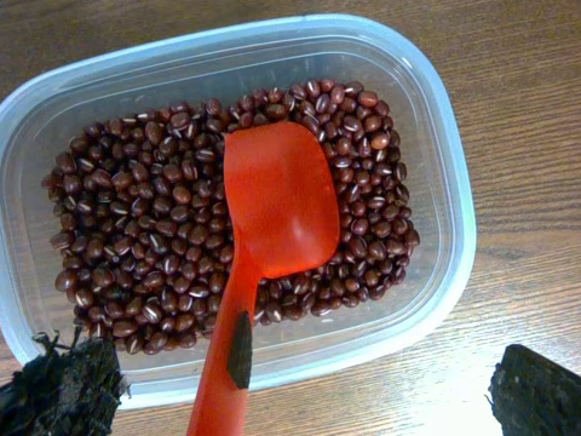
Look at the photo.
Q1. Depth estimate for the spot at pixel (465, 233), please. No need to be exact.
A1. 126 mm.

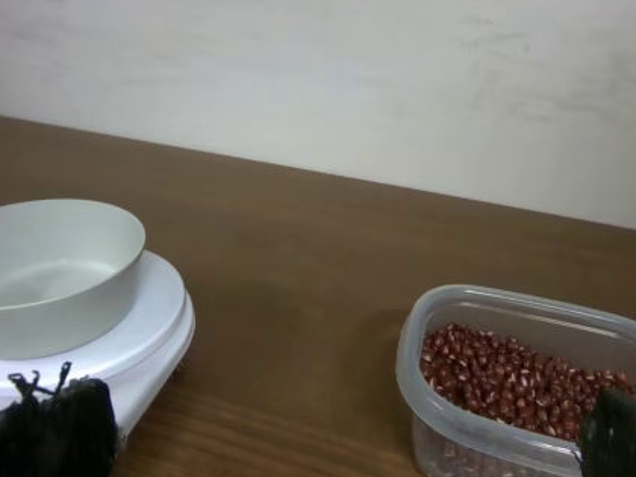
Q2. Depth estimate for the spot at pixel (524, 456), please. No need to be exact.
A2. 215 mm.

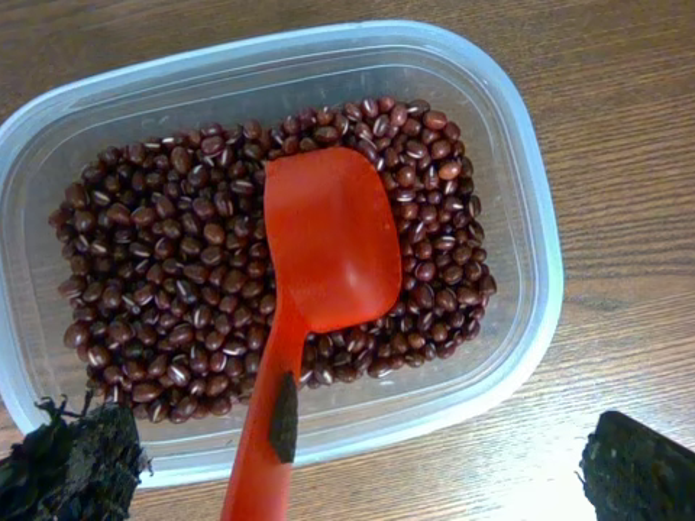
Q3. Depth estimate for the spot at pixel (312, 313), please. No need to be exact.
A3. 139 mm.

